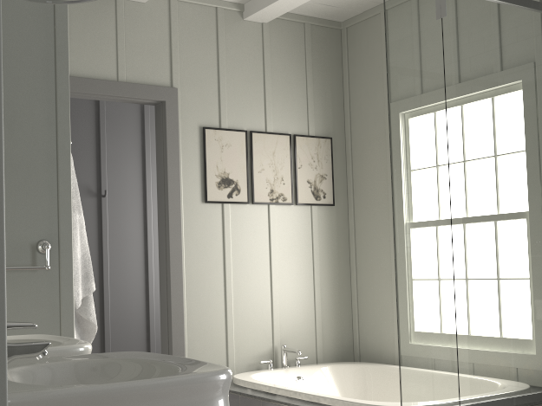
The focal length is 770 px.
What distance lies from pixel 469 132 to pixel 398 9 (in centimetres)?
65

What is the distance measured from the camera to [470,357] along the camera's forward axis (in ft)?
9.24

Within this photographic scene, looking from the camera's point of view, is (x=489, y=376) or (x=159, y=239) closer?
(x=489, y=376)

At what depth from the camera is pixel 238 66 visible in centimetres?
483

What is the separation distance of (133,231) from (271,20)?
1.91 m

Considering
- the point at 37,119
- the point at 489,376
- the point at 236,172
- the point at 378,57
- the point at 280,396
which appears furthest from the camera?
the point at 378,57

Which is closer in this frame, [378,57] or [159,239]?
[159,239]

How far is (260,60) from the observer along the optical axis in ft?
16.2

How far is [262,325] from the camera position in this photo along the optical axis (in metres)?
4.75

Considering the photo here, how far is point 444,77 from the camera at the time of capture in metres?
2.96

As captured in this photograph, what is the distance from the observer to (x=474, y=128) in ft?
9.29

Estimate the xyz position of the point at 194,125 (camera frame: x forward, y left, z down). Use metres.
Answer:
(4.61, 0.46, -0.46)

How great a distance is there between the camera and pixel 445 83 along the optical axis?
9.69ft

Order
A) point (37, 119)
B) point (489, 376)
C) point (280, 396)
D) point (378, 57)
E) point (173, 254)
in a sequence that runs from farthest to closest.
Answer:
point (378, 57) > point (173, 254) > point (280, 396) > point (37, 119) > point (489, 376)

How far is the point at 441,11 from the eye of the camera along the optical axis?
2.97 m

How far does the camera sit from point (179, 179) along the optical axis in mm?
4488

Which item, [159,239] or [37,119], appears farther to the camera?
[159,239]

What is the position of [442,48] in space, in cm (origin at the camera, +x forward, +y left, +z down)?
(297, -65, -59)

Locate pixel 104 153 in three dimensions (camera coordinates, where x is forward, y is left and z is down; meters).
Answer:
(5.64, 1.23, -0.37)

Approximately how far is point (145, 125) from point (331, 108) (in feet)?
4.94

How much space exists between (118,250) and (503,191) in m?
3.54

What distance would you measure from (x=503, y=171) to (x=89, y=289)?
1.71 metres

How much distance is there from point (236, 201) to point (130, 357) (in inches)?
112
